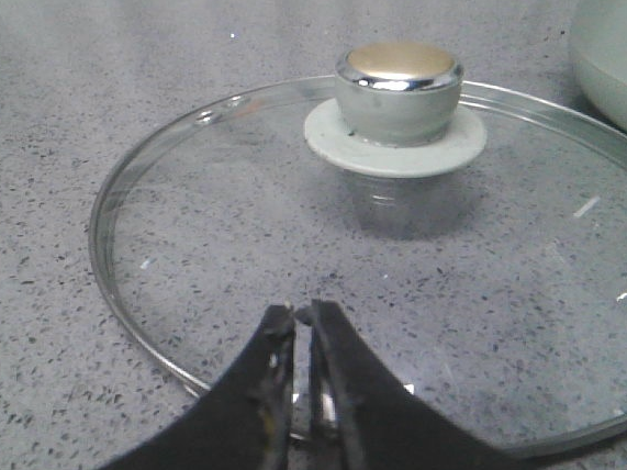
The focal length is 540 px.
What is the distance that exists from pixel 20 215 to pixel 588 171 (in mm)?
256

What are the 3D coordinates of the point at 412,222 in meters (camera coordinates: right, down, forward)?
(0.041, -0.005, 0.226)

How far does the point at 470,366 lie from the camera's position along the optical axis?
168 millimetres

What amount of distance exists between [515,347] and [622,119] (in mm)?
146

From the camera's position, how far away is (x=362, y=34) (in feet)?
1.407

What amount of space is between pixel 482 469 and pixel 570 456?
0.107m

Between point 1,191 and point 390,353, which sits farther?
point 1,191

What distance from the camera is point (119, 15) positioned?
0.475m

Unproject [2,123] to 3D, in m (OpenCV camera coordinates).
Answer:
(-0.174, -0.063, 0.300)

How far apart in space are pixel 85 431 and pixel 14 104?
0.805 feet

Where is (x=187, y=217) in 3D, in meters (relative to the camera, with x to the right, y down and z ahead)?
(-0.054, -0.007, 0.228)

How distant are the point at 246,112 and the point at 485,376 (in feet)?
0.678

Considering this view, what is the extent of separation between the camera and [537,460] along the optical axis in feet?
0.477

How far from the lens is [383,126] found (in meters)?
0.195

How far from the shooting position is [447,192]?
244mm

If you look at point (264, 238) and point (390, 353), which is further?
point (264, 238)

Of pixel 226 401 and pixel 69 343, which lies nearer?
pixel 226 401

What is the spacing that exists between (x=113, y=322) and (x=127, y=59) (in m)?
0.263

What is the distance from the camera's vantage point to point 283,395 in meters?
0.079

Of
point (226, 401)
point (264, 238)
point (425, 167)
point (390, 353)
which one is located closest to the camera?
point (226, 401)

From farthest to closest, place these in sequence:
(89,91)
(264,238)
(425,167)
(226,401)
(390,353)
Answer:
(89,91) > (264,238) > (425,167) > (390,353) > (226,401)

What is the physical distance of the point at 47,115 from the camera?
308 mm

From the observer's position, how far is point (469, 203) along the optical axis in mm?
237
